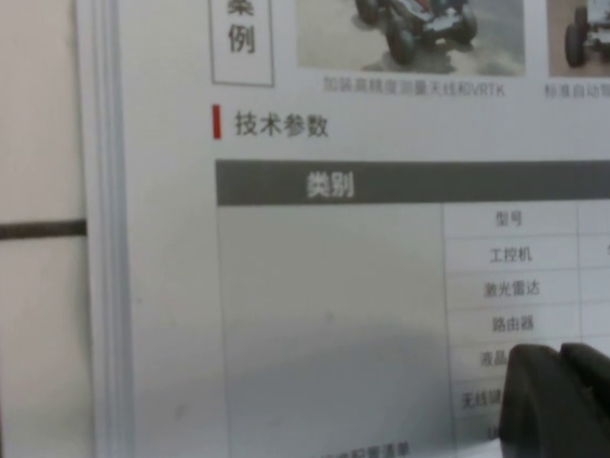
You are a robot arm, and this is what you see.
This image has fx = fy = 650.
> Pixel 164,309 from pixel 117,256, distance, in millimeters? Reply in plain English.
Around 13 mm, point to point.
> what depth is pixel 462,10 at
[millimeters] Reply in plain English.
Estimated at 140 mm.
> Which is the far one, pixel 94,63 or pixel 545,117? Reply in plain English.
It's pixel 545,117.
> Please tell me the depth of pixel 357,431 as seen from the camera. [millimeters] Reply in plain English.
126 mm.
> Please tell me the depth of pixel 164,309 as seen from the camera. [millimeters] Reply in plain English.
Pixel 164,309 sits about 117 mm away.
